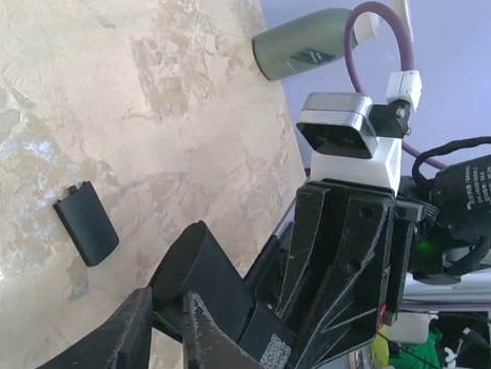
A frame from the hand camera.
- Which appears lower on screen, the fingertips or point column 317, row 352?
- point column 317, row 352
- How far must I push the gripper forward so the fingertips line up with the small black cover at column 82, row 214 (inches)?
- about 5.2 inches
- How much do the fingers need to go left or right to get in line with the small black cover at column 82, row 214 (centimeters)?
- 7.0 centimeters left
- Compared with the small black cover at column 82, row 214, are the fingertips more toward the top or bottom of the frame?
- bottom
